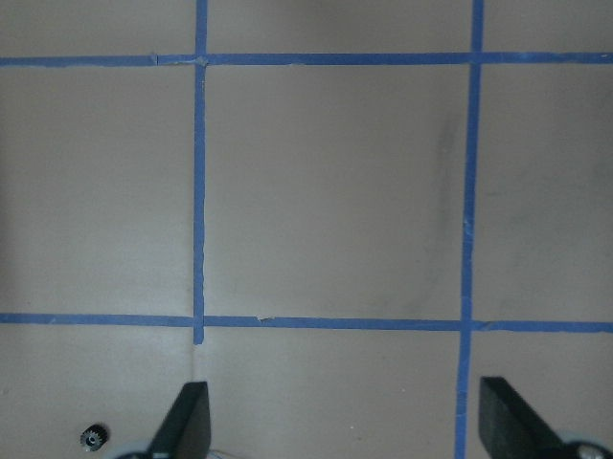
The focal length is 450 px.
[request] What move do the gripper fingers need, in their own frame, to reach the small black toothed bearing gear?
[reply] 8.5 inches to the left, 6.5 inches down, 9.6 inches forward.
